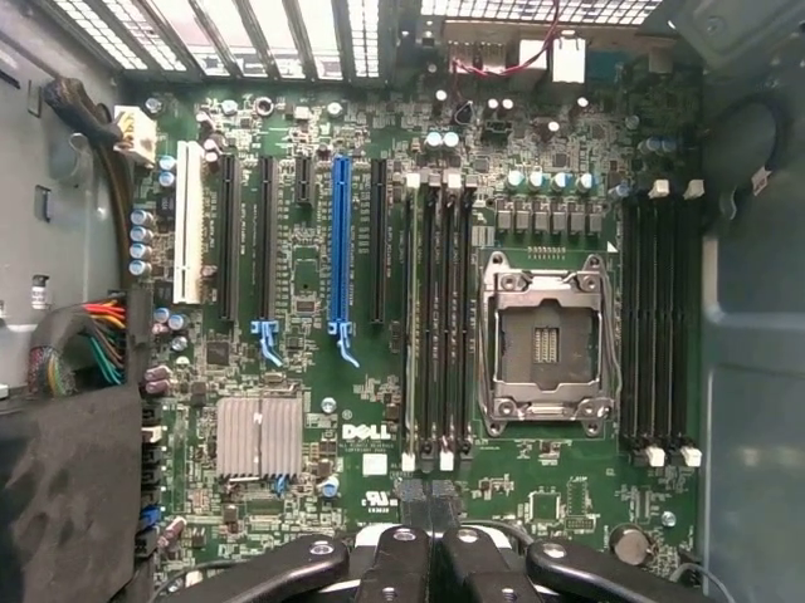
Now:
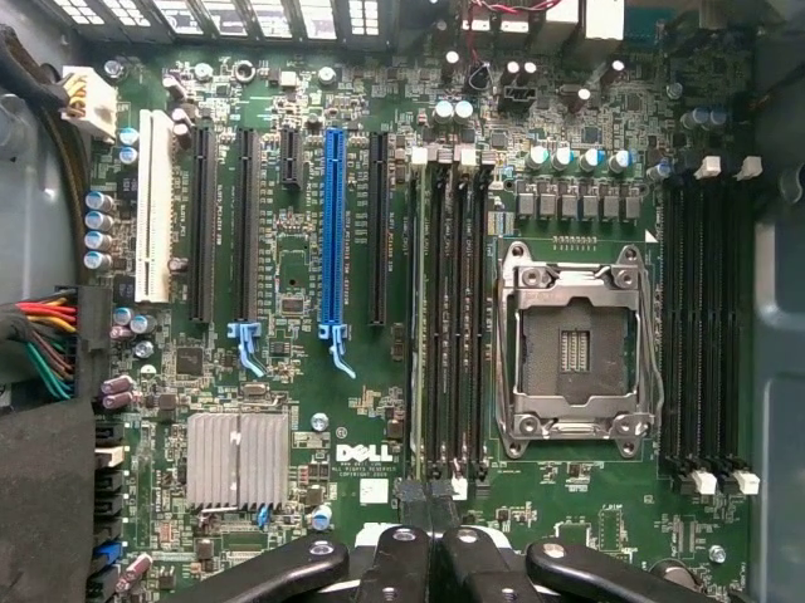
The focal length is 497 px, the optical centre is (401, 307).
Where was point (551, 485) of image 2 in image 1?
[526, 460]
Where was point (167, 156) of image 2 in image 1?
[200, 179]
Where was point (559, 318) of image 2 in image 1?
[532, 317]
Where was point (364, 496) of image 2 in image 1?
[366, 469]
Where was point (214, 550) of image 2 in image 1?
[238, 515]
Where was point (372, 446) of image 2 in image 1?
[373, 426]
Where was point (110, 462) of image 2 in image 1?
[151, 439]
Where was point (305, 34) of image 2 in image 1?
[316, 75]
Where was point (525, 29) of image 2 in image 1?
[502, 72]
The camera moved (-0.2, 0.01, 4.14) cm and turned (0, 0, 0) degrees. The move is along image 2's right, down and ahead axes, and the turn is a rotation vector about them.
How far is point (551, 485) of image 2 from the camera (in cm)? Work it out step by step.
Same point in image 1: (526, 460)
Lens distortion: small
Without the rotation = (526, 460) rotated by (0, 0, 0) degrees = (526, 460)
Parallax in x = 526 - 551 = -25 px
Pixels from centre = 526 - 401 = 125 px
Depth = (focal length * move right - pixels from centre * move ahead) / parallax = (497 * (-0.2) - 125 * 4.14) / (-25) = (-99.4 - 517.5) / (-25) = -616.9 / (-25) = 24.7 cm
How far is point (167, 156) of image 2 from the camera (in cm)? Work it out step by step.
Same point in image 1: (200, 179)
Lens distortion: small
Without the rotation = (200, 179) rotated by (0, 0, 0) degrees = (200, 179)
Parallax in x = 200 - 167 = 33 px
Pixels from centre = 200 - 401 = -201 px
Depth = (focal length * move right - pixels from centre * move ahead) / parallax = (497 * (-0.2) - (-201) * 4.14) / 33 = (-99.4 - (-832.14)) / 33 = 732.74 / 33 = 22.2 cm
